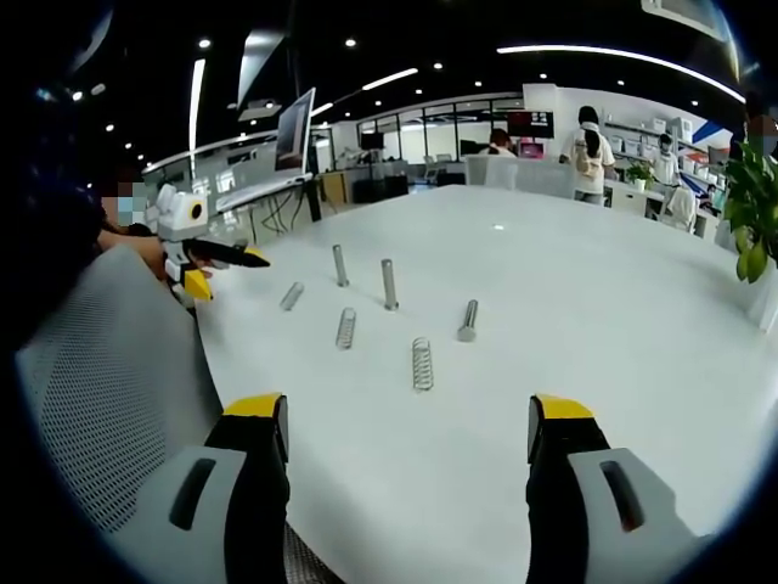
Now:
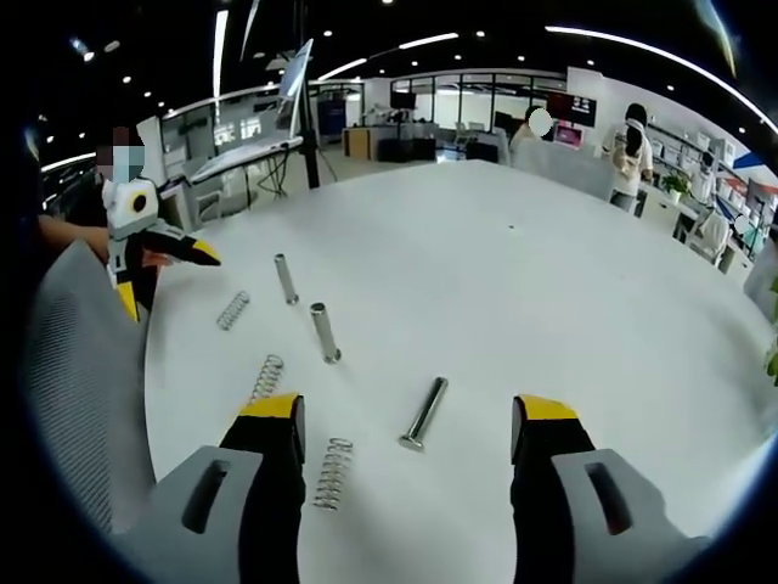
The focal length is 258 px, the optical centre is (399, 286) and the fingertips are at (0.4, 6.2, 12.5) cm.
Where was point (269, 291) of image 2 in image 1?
[319, 281]
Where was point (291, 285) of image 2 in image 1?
[343, 271]
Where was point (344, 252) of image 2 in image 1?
[371, 255]
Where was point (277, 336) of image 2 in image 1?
[341, 304]
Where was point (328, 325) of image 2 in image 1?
[392, 279]
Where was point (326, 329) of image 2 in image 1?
[391, 281]
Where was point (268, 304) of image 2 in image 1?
[321, 289]
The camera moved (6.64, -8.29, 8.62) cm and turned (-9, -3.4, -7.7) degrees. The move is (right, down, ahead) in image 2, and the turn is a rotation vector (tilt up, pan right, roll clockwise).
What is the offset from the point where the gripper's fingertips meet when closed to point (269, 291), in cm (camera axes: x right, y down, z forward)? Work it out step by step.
Match in image 1: (319, 281)
Lens distortion: too large to triangulate
Estimated depth ≈ 28.6 cm
Right of the camera ≈ -15.8 cm
Down from the camera ≈ 0.6 cm
From the fingertips = (right, down, depth) − fingertips = (-15.8, 0.6, 28.6) − (0.4, 6.2, 12.5) = (-16.2, -5.6, 16.1) cm
Is that point where the fingertips would close? no
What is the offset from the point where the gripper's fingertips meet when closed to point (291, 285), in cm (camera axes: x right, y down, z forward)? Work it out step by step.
Match in image 1: (343, 271)
Lens distortion: too large to triangulate
Estimated depth ≈ 26.0 cm
Right of the camera ≈ -11.6 cm
Down from the camera ≈ -0.1 cm
From the fingertips = (right, down, depth) − fingertips = (-11.6, -0.1, 26.0) − (0.4, 6.2, 12.5) = (-12.0, -6.3, 13.5) cm
Is that point where the fingertips would close? no
